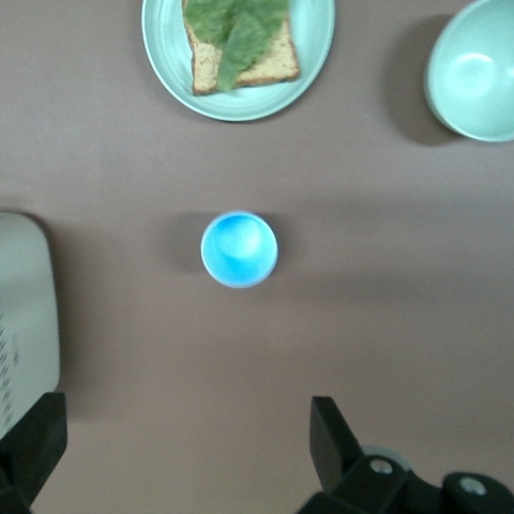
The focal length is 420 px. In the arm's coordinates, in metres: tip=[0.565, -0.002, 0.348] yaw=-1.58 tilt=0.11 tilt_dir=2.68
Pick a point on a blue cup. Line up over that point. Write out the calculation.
Blue cup: at (239, 248)
Spot straight below the gripper: (218, 271)
Gap right in the picture ≈ 0.023 m
Gap up in the picture ≈ 0.013 m
Picture right, in the arm's axes = (cos(yaw), sin(yaw)) = (cos(-1.58), sin(-1.58)) = (-0.009, -1.000)
Picture up, in the arm's axes = (-sin(yaw), cos(yaw)) = (1.000, -0.009)
Move = gap right · picture right + gap up · picture up = 0.023 · (-0.009, -1.000) + 0.013 · (1.000, -0.009) = (0.013, -0.023) m
Goal = tip + move = (0.565, -0.002) + (0.013, -0.023) = (0.578, -0.025) m
Length of the move = √(0.013² + (-0.023)²) = 0.026 m
Already lined up (within 0.02 m)? 0.026 ≥ 0.02, so no
